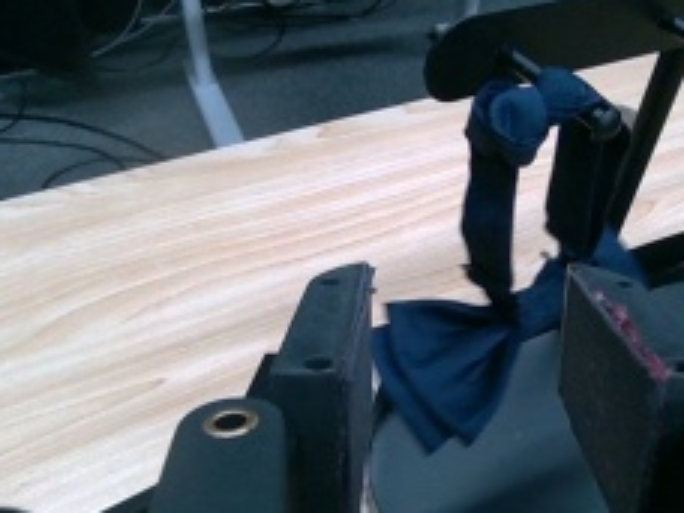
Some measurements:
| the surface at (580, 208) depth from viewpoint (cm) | 17.6 |
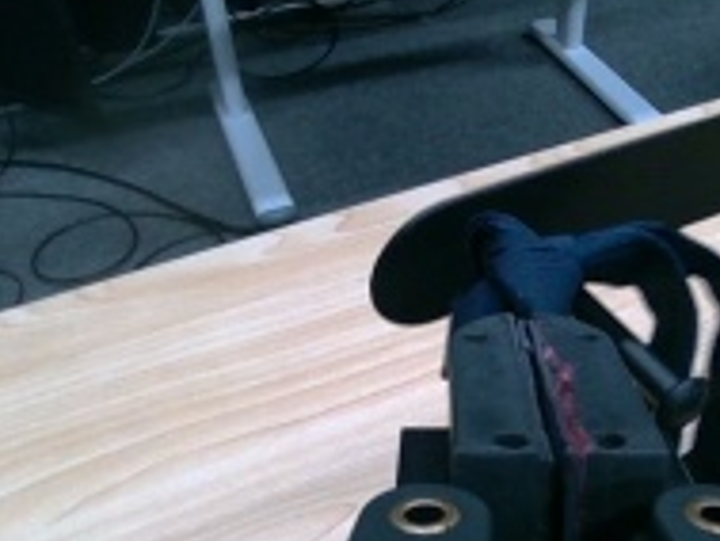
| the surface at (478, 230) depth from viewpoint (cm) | 11.3 |
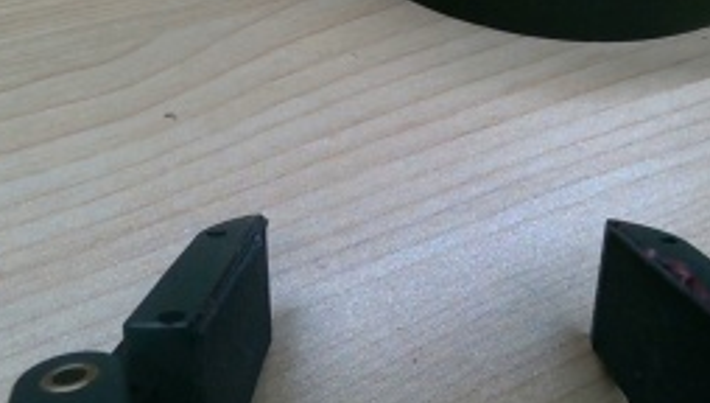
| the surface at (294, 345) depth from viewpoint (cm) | 10.5 |
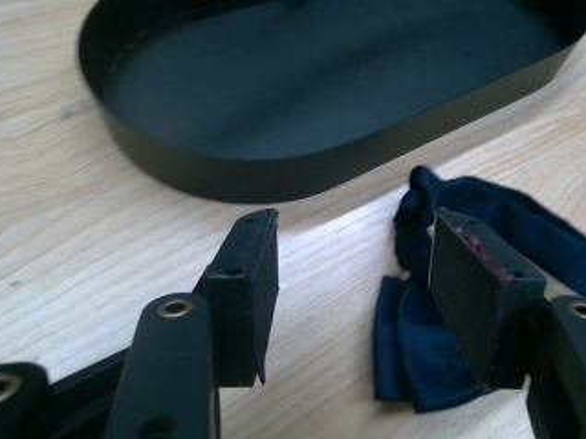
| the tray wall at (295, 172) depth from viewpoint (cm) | 15.8 |
